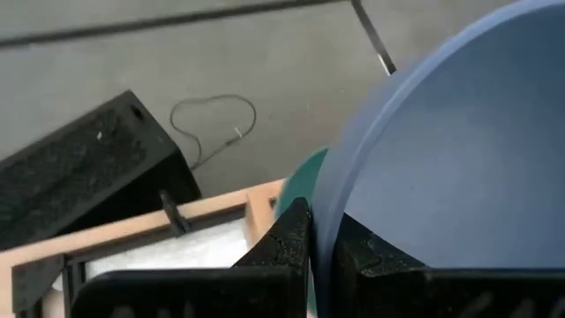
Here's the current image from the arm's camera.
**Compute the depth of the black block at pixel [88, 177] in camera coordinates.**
69.8 centimetres

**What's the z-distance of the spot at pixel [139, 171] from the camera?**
72.3 centimetres

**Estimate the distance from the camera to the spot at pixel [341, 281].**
7.2 centimetres

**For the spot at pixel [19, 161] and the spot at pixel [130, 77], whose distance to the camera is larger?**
the spot at pixel [130, 77]

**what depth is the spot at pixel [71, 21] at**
156.7 centimetres

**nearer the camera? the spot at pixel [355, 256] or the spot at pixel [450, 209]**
the spot at pixel [355, 256]

